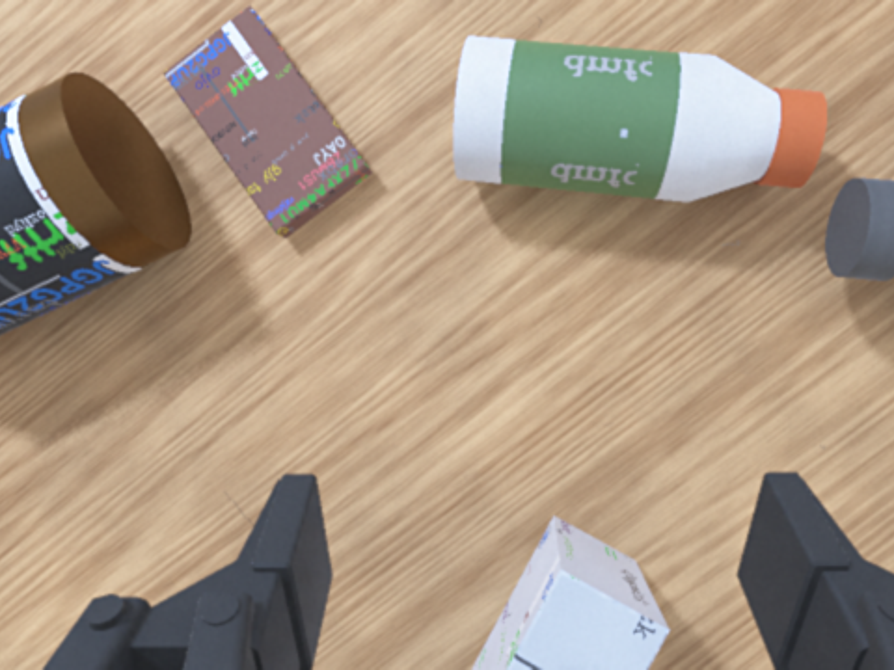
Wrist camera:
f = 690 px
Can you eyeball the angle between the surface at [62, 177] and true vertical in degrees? approx. 71 degrees
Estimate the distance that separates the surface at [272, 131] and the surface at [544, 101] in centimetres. approx. 10.3 cm
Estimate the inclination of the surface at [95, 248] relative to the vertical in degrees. approx. 29 degrees
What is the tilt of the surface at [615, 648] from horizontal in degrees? approx. 0 degrees
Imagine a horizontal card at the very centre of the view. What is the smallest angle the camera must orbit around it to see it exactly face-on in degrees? approx. 7 degrees
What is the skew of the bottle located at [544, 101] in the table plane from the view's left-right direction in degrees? approx. 7 degrees
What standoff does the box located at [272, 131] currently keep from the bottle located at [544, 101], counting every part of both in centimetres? approx. 3.4 cm
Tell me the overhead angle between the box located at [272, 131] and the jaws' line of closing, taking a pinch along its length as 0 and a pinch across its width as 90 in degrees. approx. 54 degrees
